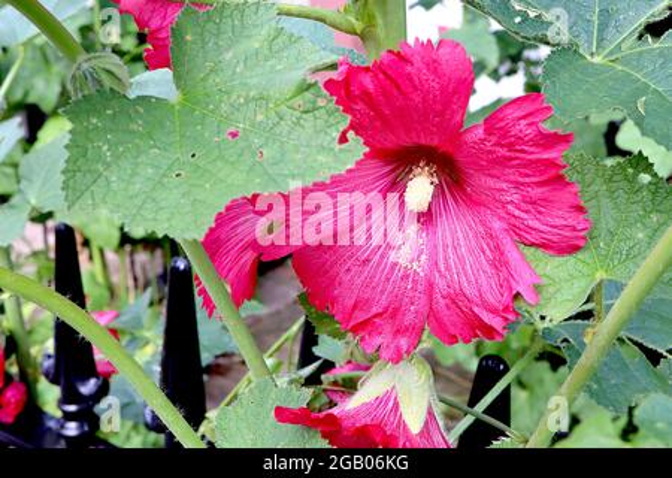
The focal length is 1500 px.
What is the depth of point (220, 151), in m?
0.361
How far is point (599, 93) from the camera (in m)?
0.416
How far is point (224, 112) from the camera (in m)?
0.366
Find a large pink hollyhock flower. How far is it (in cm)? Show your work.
Position in the image: (442, 202)
Edges: (206, 303), (562, 133)
Size in pixels = √((562 - 206)² + (303 - 133)²) = 395 px
Physical size ≈ 10.6 cm
Distance from the camera = focal length · physical size / size in pixels = 1500 · 10.6 / 395 = 40.3 cm
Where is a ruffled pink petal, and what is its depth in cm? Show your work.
Position in the image: (287, 226)
Edges: (197, 280), (390, 165)
Size in pixels = √((390 - 197)² + (280 - 165)²) = 225 px
Physical size ≈ 6.2 cm
Distance from the camera = focal length · physical size / size in pixels = 1500 · 6.2 / 225 = 41.3 cm
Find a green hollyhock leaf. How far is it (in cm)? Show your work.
Position in the image: (263, 421)
Edges: (215, 420), (318, 432)
Size in pixels = √((318 - 215)² + (432 - 420)²) = 104 px
Physical size ≈ 2.9 cm
Distance from the camera = focal length · physical size / size in pixels = 1500 · 2.9 / 104 = 41.8 cm
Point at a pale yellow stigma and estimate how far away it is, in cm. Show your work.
Position in the image: (420, 188)
Edges: (412, 211), (427, 166)
Size in pixels = √((427 - 412)² + (211 - 166)²) = 47 px
Physical size ≈ 1.3 cm
Distance from the camera = focal length · physical size / size in pixels = 1500 · 1.3 / 47 = 41.5 cm
